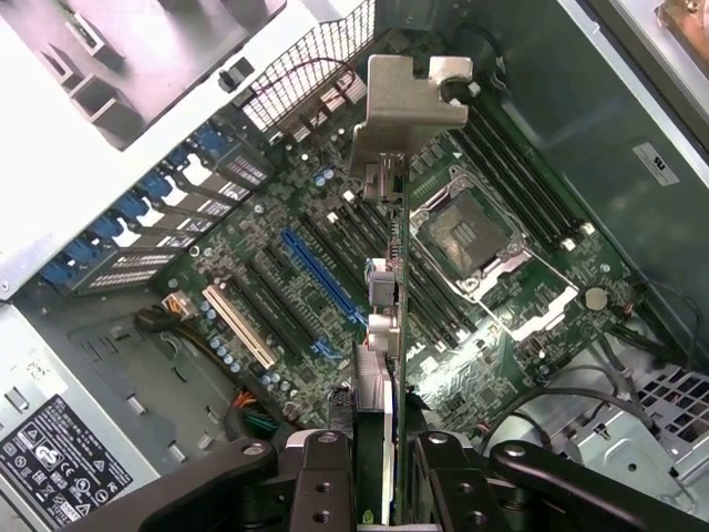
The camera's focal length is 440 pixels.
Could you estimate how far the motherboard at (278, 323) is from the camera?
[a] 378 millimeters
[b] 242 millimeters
a
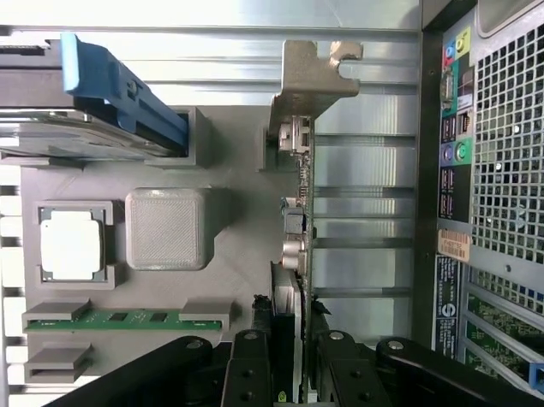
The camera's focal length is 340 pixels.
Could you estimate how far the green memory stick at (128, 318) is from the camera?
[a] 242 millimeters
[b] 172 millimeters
a
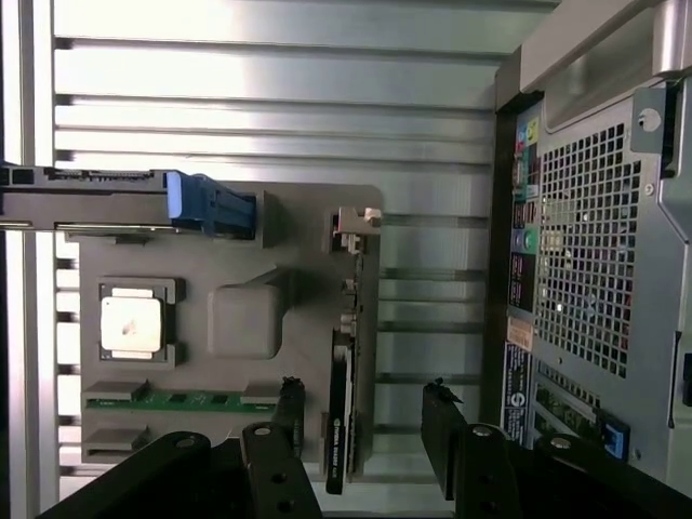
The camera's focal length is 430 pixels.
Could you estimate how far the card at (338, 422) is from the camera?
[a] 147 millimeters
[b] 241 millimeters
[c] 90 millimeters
b
